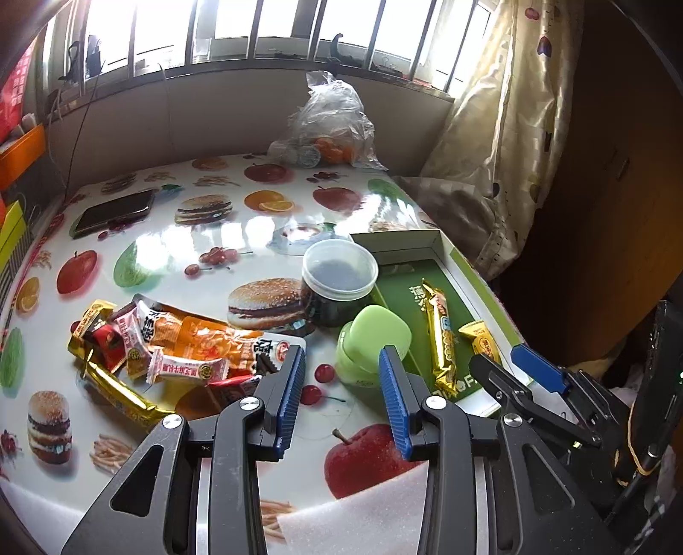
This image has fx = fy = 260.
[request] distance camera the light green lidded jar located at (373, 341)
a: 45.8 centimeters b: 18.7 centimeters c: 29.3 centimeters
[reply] b
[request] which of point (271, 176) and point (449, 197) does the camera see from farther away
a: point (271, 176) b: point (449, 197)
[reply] b
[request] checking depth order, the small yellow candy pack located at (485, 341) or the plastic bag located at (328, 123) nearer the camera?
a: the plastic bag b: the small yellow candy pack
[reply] b
